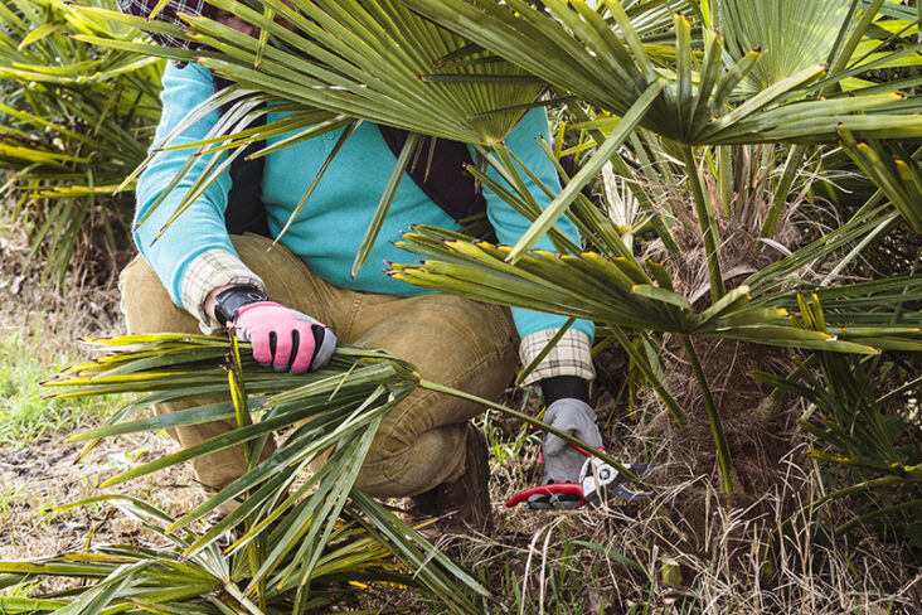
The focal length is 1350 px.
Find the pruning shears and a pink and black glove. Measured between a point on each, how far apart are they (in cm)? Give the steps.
Pruning shears: pixel (587, 488), depth ≈ 178.5 cm
Pink and black glove: pixel (276, 330), depth ≈ 174.4 cm
Difference across the image ≈ 45.7 cm
Depth difference = 178.5 - 174.4 = 4.1 cm
Total distance = sqrt(difference across the image^2 + depth difference^2) = sqrt(45.7^2 + 4.1^2) = 45.9 cm
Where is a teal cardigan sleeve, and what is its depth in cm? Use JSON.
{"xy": [161, 174], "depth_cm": 199.9}
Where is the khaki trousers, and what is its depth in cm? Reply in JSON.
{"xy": [362, 321], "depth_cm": 214.8}
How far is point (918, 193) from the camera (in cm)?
147.5
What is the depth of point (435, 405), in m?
2.02
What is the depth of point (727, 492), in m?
1.75
